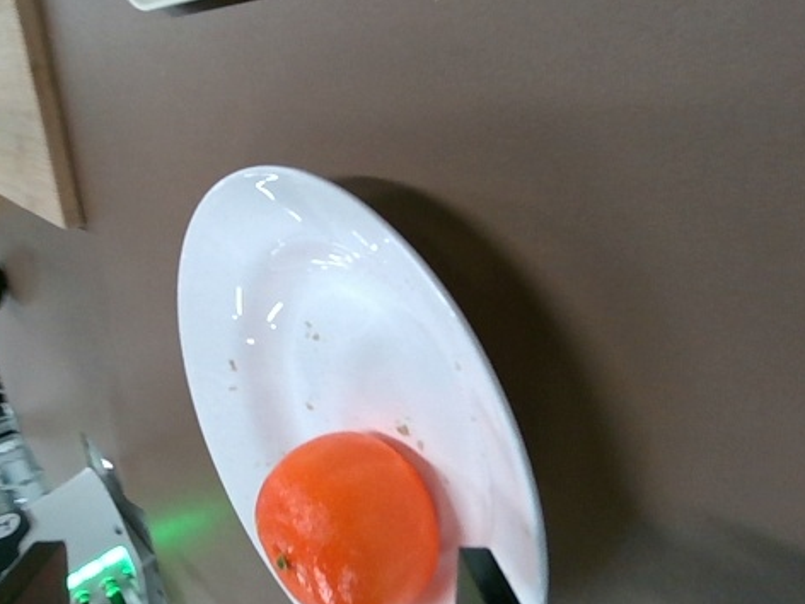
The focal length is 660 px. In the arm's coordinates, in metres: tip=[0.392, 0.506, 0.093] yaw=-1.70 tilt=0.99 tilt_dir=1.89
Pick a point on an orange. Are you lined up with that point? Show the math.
Orange: pixel (343, 512)
Where the gripper would land if lowered vertically: (482, 438)
Error right in the image ~ -0.028 m
Error up in the image ~ -0.033 m
Image right, in the arm's axes = (cos(yaw), sin(yaw)) = (cos(-1.70), sin(-1.70)) = (-0.129, -0.992)
Image up, in the arm's axes = (-sin(yaw), cos(yaw)) = (0.992, -0.129)
Move = error right * image right + error up * image up = -0.028 * (-0.129, -0.992) + (-0.033) * (0.992, -0.129) = (-0.029, 0.032) m
Goal = tip + move = (0.392, 0.506) + (-0.029, 0.032) = (0.363, 0.538) m
Distance to move = sqrt((-0.029)**2 + 0.032**2) = 0.043 m
Lined up (within 0.02 m)? 0.043 >= 0.02, so no
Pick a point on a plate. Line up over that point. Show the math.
Plate: pixel (319, 326)
Where the gripper would land if lowered vertically: (482, 438)
Error right in the image ~ -0.092 m
Error up in the image ~ -0.002 m
Image right, in the arm's axes = (cos(yaw), sin(yaw)) = (cos(-1.70), sin(-1.70)) = (-0.129, -0.992)
Image up, in the arm's axes = (-sin(yaw), cos(yaw)) = (0.992, -0.129)
Move = error right * image right + error up * image up = -0.092 * (-0.129, -0.992) + (-0.002) * (0.992, -0.129) = (0.010, 0.092) m
Goal = tip + move = (0.392, 0.506) + (0.010, 0.092) = (0.402, 0.598) m
Distance to move = sqrt(0.010**2 + 0.092**2) = 0.093 m
Lined up to begin with (within 0.02 m)? 0.093 >= 0.02, so no
